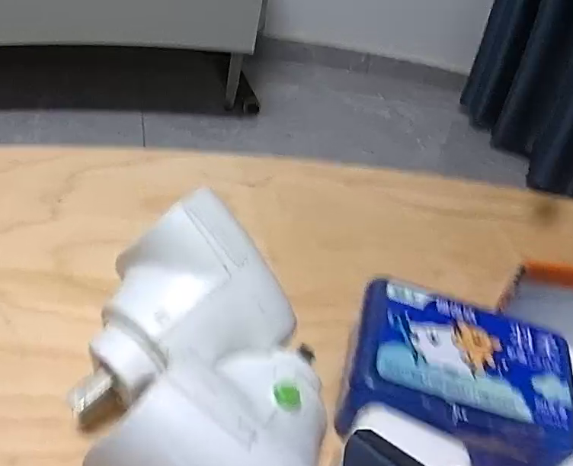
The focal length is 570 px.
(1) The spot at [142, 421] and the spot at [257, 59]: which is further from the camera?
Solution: spot at [257, 59]
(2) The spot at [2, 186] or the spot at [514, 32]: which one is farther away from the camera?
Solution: spot at [514, 32]
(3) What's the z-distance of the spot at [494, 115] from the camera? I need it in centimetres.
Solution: 149.7
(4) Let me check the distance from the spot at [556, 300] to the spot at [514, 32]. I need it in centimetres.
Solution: 134.2
